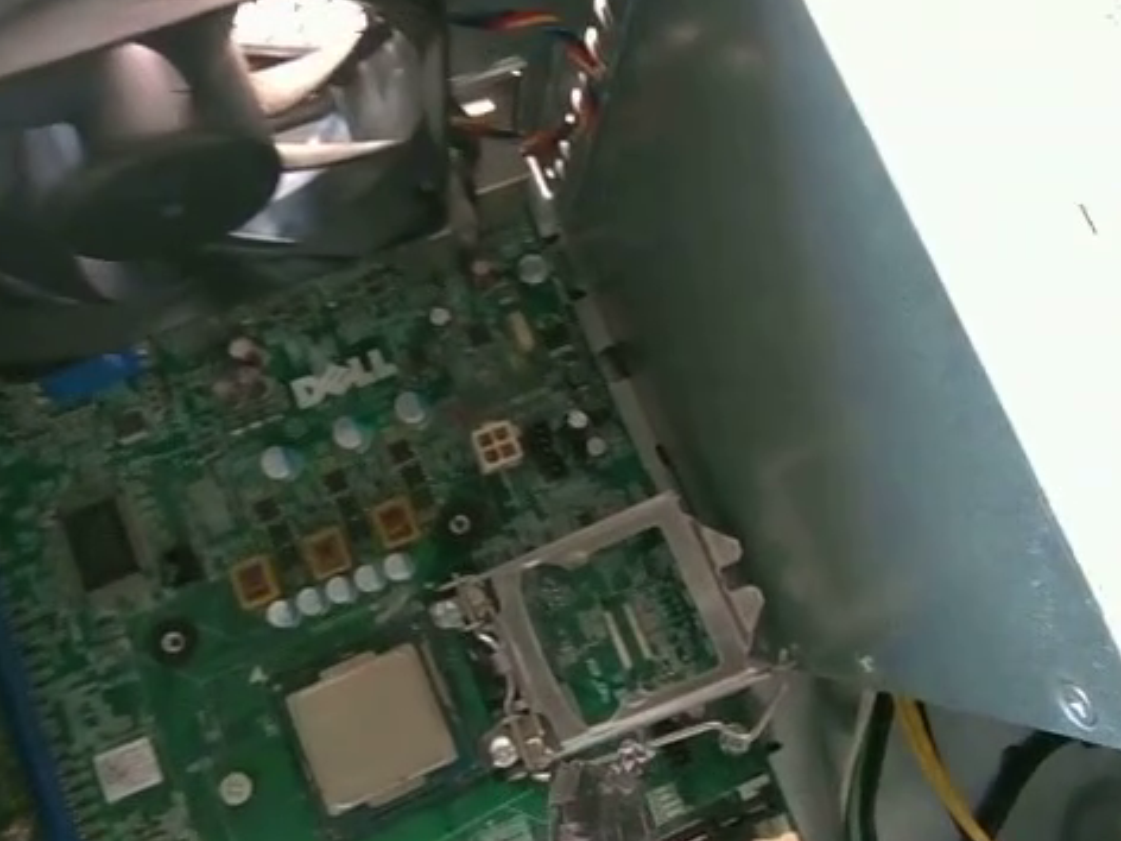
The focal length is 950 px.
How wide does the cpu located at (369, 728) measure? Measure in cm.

The cpu located at (369, 728): about 3.5 centimetres.

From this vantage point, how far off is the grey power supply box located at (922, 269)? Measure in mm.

113 millimetres.

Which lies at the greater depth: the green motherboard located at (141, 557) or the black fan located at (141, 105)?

The green motherboard is further away.

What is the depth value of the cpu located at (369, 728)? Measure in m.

The cpu located at (369, 728) sits about 0.223 metres away.

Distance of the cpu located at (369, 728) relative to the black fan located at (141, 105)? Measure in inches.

The distance is about 5.9 inches.

